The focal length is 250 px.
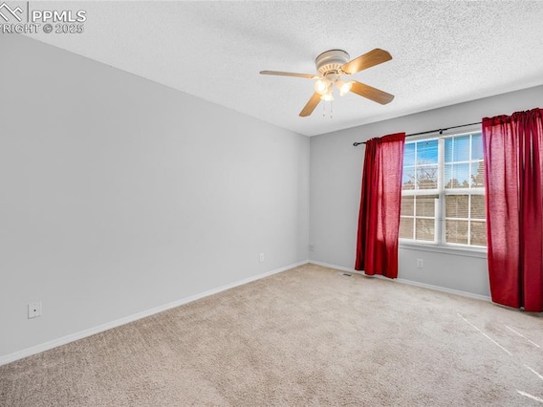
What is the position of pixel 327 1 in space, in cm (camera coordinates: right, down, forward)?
(36, -131, 160)

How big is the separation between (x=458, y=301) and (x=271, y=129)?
3.48 metres

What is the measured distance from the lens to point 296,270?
427cm

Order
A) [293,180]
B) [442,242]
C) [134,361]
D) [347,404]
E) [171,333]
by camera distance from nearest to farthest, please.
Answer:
1. [347,404]
2. [134,361]
3. [171,333]
4. [442,242]
5. [293,180]

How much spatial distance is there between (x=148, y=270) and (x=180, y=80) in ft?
6.77

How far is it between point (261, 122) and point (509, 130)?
10.2 ft

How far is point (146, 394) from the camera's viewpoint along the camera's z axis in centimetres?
156

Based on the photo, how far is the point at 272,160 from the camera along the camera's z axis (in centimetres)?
412

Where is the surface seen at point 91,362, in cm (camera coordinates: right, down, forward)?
(-135, 119, 185)

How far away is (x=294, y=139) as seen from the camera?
14.9 feet

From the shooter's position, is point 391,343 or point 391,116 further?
point 391,116

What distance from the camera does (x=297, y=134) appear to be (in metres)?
4.61

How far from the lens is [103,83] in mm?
2329

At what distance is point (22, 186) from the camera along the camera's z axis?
75.7 inches

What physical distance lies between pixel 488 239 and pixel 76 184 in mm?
4372

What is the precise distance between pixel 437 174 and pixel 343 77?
2019mm

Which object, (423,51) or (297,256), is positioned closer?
(423,51)

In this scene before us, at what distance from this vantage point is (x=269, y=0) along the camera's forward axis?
1585 mm

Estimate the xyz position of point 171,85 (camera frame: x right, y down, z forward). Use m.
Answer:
(-1.12, -1.32, 2.78)

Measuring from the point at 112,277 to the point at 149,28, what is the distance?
218 cm

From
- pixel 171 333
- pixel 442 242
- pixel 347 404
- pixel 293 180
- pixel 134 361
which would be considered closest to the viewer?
pixel 347 404

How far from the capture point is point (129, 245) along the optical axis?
8.19 feet

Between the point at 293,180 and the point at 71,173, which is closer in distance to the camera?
the point at 71,173
